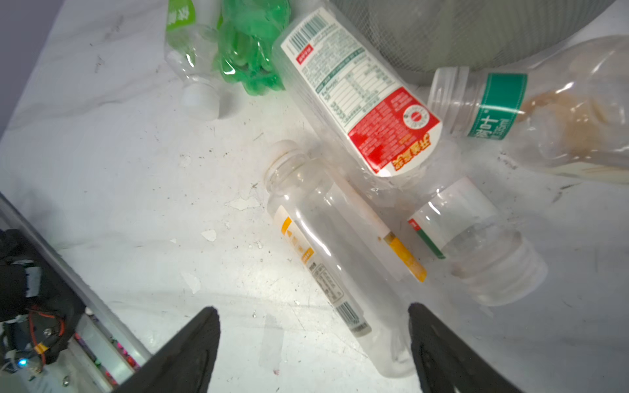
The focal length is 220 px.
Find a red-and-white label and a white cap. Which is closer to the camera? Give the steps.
Red-and-white label: at (390, 126), depth ≈ 12.1 cm
White cap: at (200, 97), depth ≈ 20.1 cm
Comparison: 12.1 < 20.1
Answer: red-and-white label
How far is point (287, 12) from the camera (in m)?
0.202
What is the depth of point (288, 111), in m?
0.216
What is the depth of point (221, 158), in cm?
23.2
